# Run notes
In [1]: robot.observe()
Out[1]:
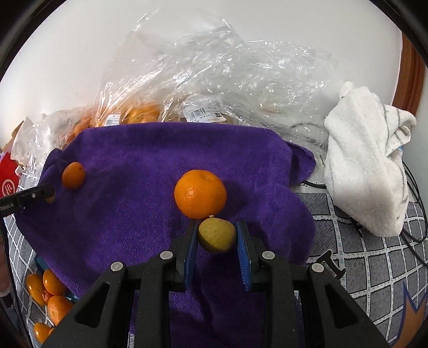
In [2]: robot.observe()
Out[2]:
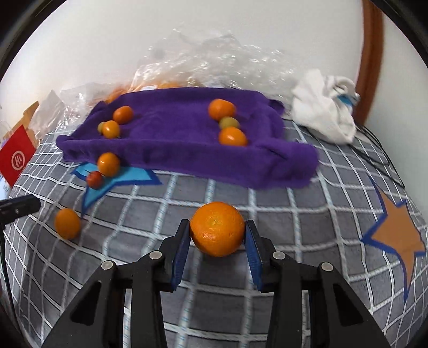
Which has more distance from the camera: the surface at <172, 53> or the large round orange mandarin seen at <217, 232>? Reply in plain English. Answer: The surface at <172, 53> is further away.
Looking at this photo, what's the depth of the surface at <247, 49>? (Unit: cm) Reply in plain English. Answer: Around 30.3 cm.
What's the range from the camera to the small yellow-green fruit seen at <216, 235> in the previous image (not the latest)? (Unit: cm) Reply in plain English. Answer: Its depth is about 10.1 cm.
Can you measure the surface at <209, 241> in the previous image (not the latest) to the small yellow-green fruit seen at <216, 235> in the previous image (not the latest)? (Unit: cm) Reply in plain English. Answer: Roughly 0.6 cm in a straight line.
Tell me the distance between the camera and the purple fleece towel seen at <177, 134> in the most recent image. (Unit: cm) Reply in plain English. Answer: Looks like 23.4 cm.
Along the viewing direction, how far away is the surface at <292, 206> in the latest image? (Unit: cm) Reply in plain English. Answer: I'd estimate 15.1 cm.
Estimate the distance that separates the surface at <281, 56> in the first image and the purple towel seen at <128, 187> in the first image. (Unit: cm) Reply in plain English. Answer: The distance is about 27.8 cm.
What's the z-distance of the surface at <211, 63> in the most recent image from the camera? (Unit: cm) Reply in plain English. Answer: About 33.8 cm from the camera.
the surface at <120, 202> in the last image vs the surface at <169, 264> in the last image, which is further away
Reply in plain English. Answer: The surface at <120, 202> in the last image is deeper.
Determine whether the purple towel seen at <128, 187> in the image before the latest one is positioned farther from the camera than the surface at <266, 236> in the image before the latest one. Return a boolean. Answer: True
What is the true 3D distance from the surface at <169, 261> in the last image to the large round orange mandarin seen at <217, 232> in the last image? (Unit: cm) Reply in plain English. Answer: It comes to 3.7 cm.
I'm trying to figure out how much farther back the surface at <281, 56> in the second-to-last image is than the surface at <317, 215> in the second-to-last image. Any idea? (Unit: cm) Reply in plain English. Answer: Something like 4.9 cm.
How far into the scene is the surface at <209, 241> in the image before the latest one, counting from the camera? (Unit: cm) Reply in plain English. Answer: The camera is 10.1 cm from the surface at <209, 241> in the image before the latest one.
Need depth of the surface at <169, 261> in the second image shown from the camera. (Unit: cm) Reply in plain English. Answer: 7.2 cm or so.
